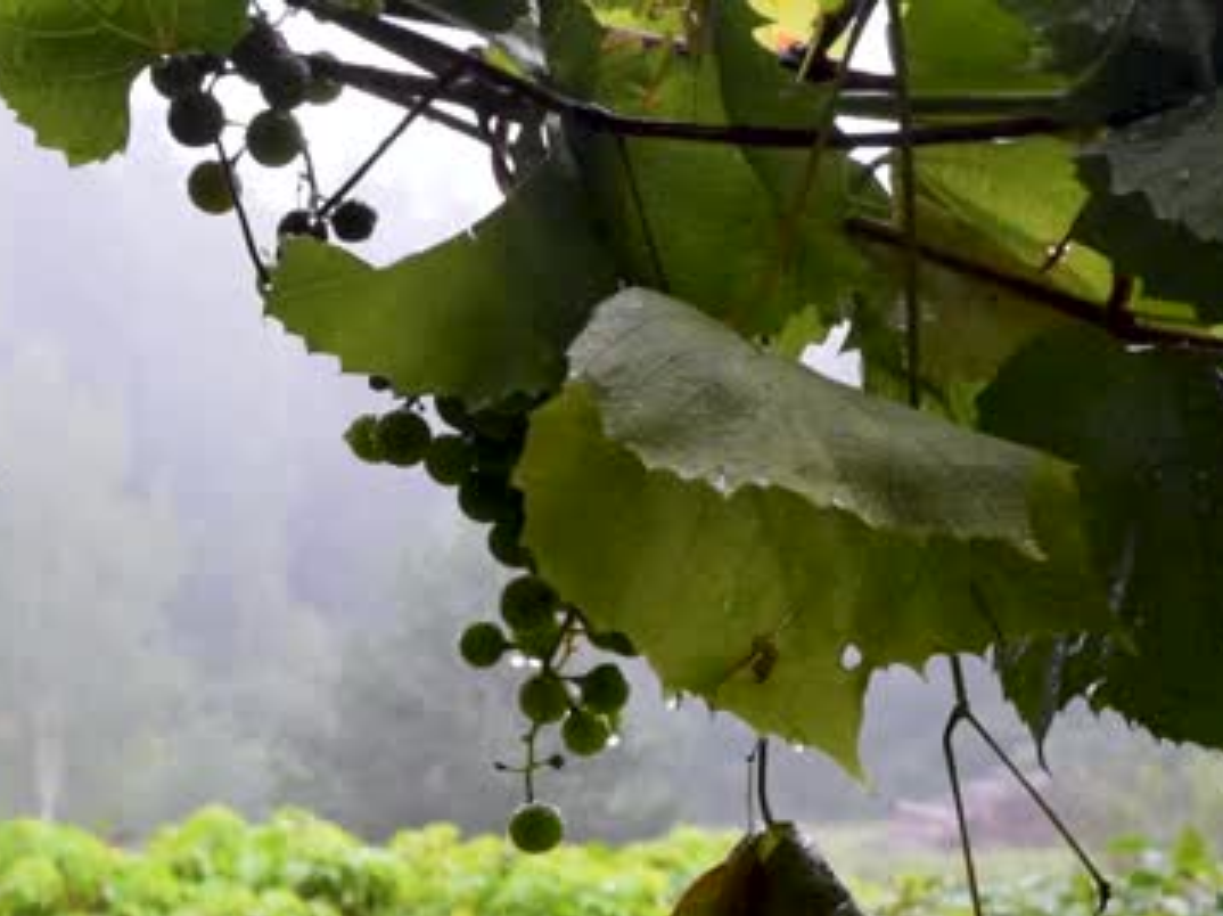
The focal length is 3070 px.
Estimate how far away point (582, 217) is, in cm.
68.7
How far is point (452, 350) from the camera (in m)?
0.676
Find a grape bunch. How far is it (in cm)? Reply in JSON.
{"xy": [520, 599], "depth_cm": 81.9}
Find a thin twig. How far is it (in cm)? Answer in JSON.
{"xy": [1077, 856], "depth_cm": 78.5}
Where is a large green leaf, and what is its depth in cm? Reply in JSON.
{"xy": [784, 524], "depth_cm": 63.0}
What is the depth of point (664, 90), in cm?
73.4
